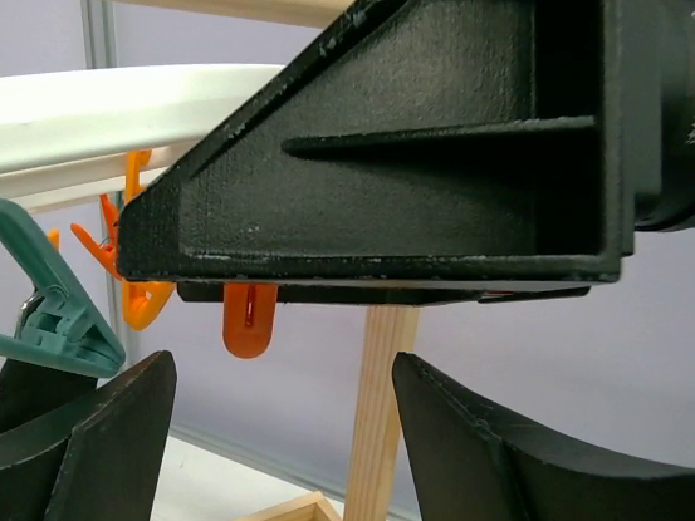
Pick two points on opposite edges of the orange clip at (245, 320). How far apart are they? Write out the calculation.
Actual span ~ 1.3 cm
Edge pixels: (224, 320), (273, 322)
Apparent span = sqrt((273 - 224)**2 + (322 - 320)**2) = 49 px
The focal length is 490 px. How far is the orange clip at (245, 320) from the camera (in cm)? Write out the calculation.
Distance = focal length * actual span / apparent span = 490 * 1.3 / 49 = 13.0 cm
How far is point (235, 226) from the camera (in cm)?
8.5
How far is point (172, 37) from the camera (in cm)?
64.1
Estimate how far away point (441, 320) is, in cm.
59.6
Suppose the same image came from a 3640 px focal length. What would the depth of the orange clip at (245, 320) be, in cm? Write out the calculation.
Distance = focal length * actual span / apparent span = 3640 * 1.3 / 49 = 96.6 cm
